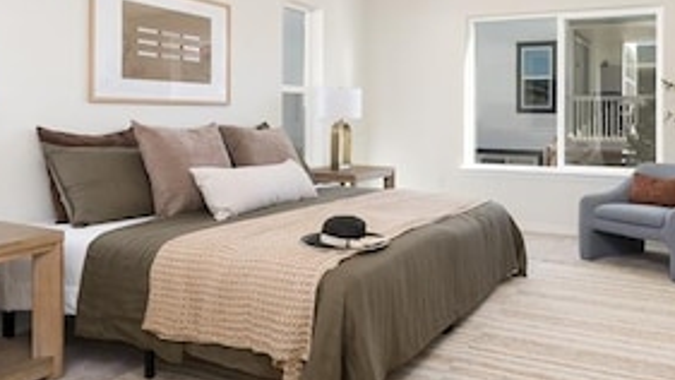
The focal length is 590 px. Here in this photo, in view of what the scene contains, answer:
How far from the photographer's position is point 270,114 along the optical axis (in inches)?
194

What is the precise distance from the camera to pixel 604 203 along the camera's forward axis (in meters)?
4.25

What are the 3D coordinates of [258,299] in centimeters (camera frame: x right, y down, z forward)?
(-26, 38, 225)

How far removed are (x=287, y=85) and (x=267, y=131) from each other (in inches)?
43.5

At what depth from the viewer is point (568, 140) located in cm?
533

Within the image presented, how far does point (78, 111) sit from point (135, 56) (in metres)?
0.50

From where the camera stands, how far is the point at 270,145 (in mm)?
4007

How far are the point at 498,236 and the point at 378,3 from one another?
3.41 metres

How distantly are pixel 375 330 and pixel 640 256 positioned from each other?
3.05 metres

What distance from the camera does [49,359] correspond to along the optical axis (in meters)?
2.73

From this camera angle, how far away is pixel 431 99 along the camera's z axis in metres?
5.78

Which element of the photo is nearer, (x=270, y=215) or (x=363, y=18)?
(x=270, y=215)

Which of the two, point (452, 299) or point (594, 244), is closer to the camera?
point (452, 299)

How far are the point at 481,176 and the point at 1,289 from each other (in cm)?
390

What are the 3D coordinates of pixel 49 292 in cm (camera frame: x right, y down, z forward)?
(-114, 40, 270)

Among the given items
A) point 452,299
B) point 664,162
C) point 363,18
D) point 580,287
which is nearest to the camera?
point 452,299

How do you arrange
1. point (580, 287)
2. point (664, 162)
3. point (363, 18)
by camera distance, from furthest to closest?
point (363, 18), point (664, 162), point (580, 287)

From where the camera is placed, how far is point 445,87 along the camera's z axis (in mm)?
5679

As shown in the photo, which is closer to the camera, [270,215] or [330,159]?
[270,215]

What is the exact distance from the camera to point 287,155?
4.08m

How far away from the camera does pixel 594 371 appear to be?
2.50 meters

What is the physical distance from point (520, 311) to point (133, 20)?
9.36 feet

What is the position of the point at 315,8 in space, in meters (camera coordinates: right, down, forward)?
(-0.16, -1.66, 5.36)
